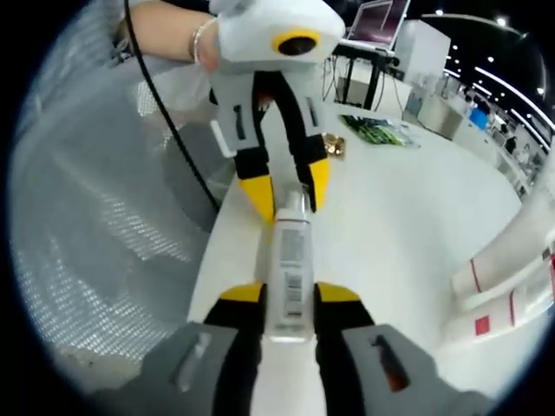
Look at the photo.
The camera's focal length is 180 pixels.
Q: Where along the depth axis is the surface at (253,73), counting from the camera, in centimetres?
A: 10.3 centimetres.
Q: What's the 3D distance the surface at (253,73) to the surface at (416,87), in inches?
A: 167.0 inches.
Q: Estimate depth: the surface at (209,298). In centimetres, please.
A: 11.4 centimetres.
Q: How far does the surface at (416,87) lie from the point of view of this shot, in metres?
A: 2.413 metres.
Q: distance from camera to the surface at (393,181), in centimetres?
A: 21.4 centimetres.
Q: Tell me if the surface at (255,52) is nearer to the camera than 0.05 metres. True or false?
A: False.
